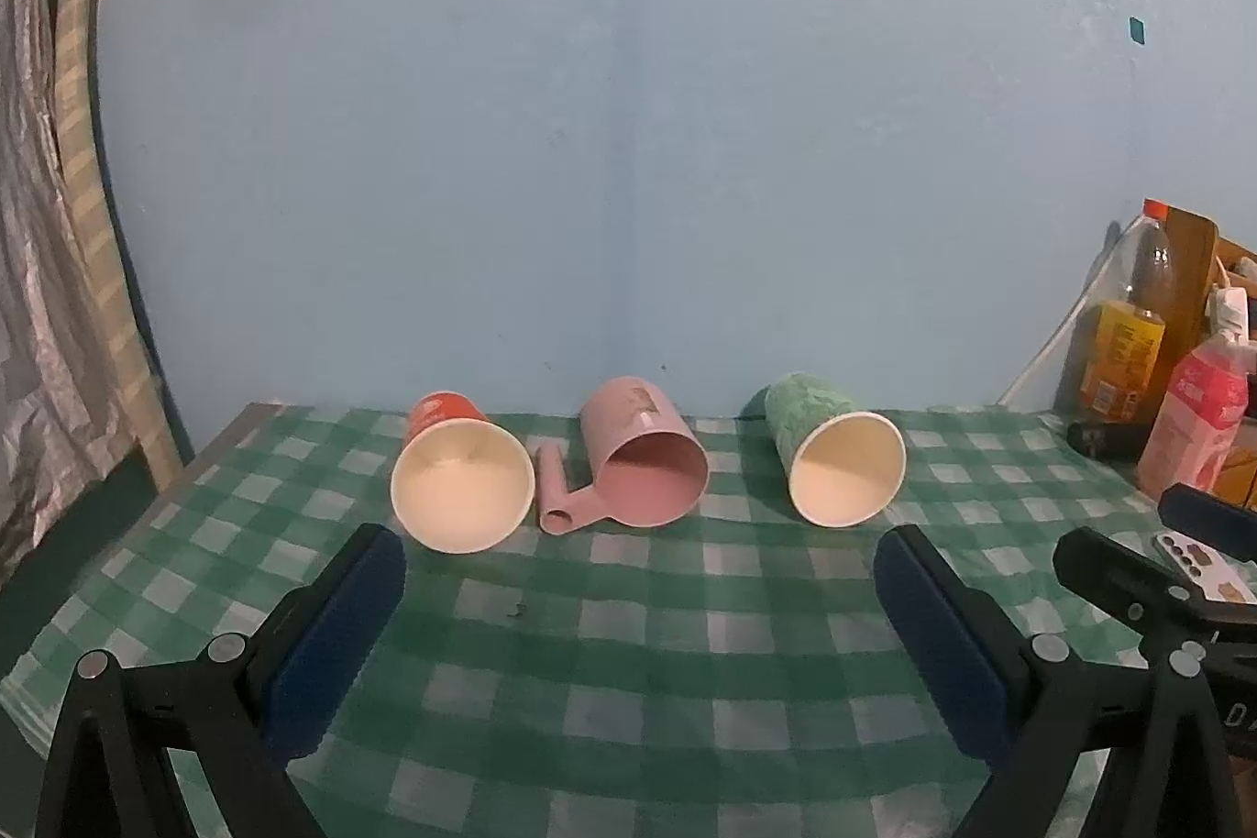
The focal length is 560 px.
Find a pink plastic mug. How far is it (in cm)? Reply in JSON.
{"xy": [647, 462], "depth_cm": 39.7}
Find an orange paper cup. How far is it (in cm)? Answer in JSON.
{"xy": [464, 474], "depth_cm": 35.5}
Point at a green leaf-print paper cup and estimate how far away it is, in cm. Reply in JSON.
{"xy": [841, 454], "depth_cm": 40.1}
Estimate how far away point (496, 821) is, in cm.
17.0
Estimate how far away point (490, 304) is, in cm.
46.5
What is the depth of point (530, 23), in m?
0.376
